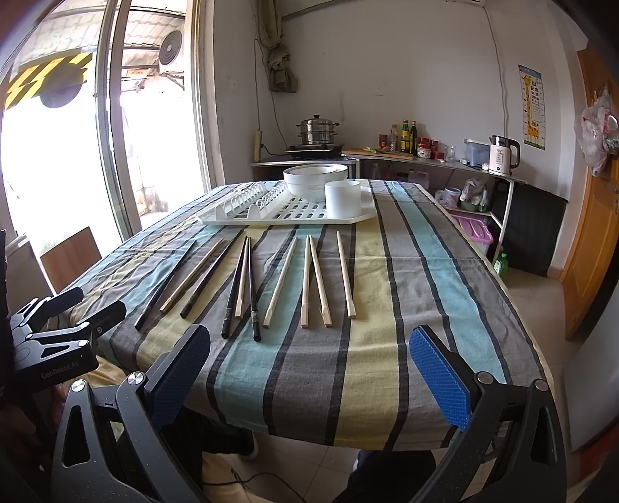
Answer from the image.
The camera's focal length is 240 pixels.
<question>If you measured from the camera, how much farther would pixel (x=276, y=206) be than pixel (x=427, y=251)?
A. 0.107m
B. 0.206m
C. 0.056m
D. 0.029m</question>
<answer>B</answer>
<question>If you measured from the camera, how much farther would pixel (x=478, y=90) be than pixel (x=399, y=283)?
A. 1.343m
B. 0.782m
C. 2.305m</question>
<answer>B</answer>
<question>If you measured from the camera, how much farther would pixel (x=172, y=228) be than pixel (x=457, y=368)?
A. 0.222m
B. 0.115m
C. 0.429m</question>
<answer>C</answer>
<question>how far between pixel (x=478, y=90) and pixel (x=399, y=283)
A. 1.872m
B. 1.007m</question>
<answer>A</answer>
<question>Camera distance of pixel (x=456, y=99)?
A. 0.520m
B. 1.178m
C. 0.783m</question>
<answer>B</answer>
